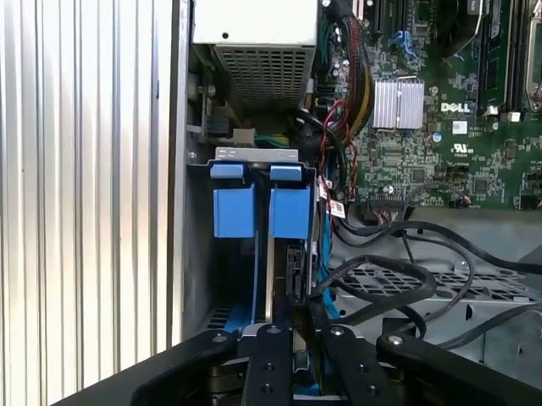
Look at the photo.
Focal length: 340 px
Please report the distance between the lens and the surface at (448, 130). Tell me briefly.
Depth: 30.6cm.
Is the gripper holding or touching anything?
The gripper reaches toward the blue-latched part of the computer, but I can't tell for sure whether it is touching anything.
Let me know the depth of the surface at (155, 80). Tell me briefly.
Close to 33.3cm.
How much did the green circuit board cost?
Can't tell from the photo.
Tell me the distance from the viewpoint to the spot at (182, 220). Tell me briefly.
17.1cm.
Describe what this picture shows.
A black gripper reaches into an open computer case with blue plastic latches, black cables, a power supply and a green Dell circuit board, beside a ridged pale surface.
